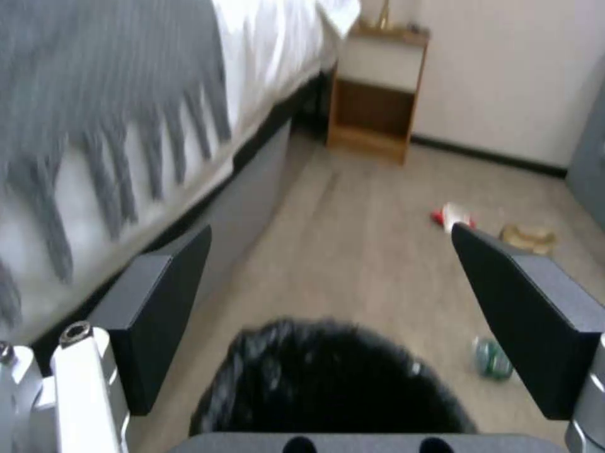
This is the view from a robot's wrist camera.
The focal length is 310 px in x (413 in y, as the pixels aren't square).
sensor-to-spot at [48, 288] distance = 28.8 cm
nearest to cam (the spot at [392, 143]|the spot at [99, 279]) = the spot at [99, 279]
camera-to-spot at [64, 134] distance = 28.4 cm
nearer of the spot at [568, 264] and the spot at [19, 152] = the spot at [19, 152]
